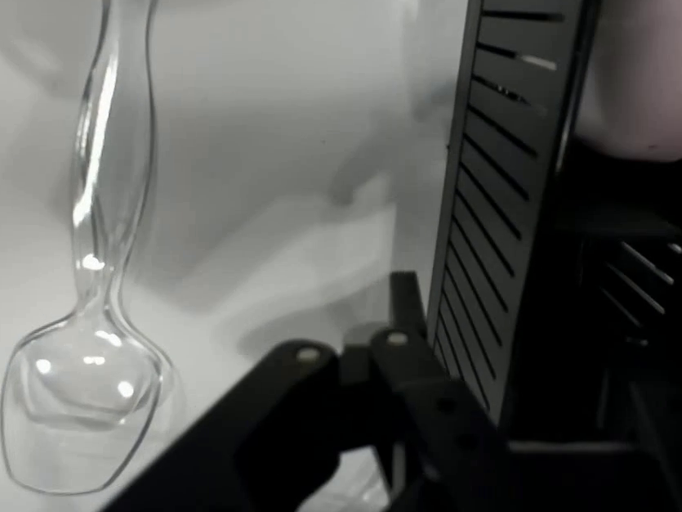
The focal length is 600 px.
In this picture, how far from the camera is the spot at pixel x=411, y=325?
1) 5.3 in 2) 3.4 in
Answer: 1
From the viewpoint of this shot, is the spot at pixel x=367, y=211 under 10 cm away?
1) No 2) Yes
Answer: 1
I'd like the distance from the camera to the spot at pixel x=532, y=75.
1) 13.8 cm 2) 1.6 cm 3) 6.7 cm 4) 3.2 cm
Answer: 1
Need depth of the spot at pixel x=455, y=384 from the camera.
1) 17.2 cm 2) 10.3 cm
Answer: 2
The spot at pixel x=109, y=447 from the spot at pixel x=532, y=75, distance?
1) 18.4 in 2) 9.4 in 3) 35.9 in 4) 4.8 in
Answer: 2
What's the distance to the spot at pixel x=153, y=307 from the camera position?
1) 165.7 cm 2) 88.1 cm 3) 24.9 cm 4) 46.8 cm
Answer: 3
